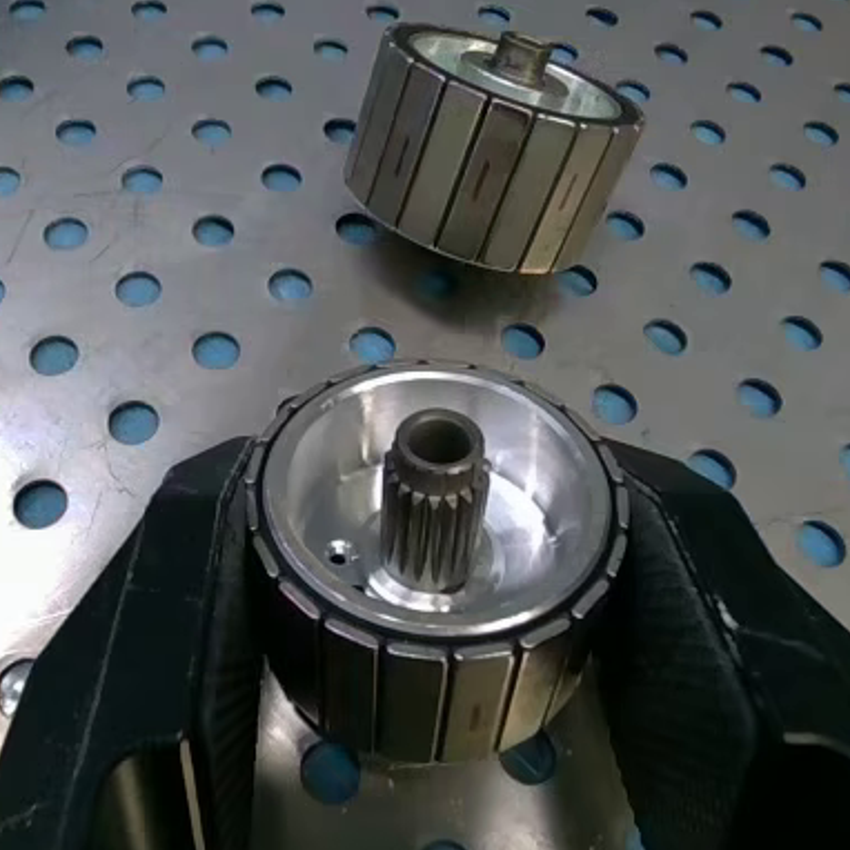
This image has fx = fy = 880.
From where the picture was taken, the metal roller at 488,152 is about 110 mm away.
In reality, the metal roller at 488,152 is 35 mm wide.
